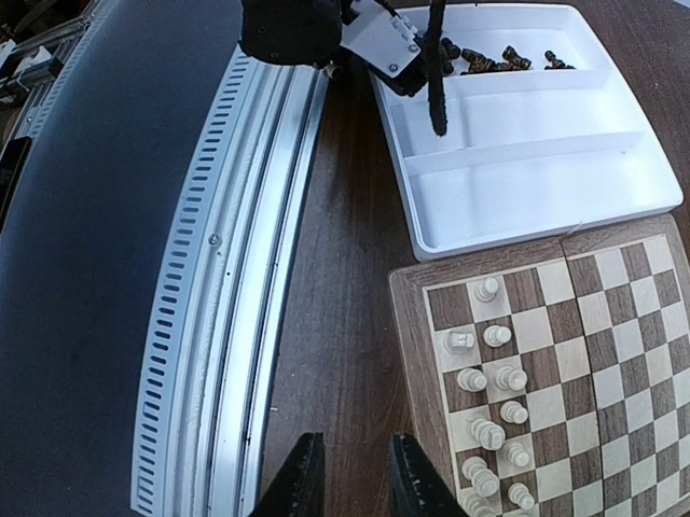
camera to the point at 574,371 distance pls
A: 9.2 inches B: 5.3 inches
A: 9.2 inches
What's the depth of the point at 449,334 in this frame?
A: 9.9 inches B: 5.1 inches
A: 9.9 inches
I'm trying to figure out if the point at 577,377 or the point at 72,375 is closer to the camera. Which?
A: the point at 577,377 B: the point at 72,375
A: the point at 577,377
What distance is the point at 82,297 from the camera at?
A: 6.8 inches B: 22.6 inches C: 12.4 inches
C: 12.4 inches
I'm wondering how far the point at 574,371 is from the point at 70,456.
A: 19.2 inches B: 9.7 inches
A: 19.2 inches
